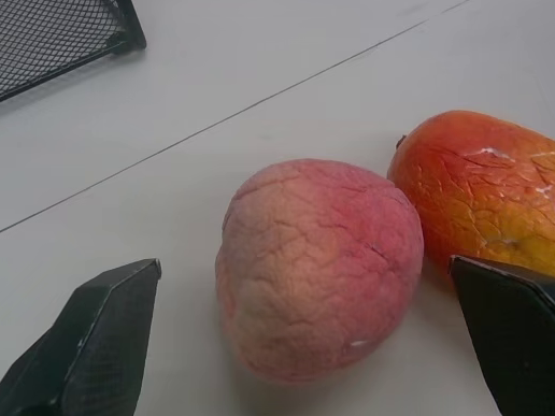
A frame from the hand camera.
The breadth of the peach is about 50 mm.
